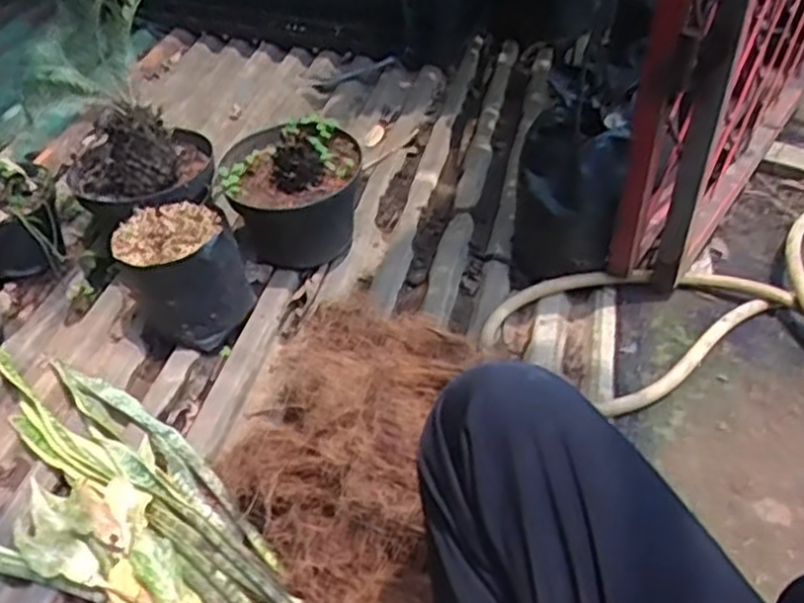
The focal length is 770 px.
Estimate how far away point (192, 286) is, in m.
1.01
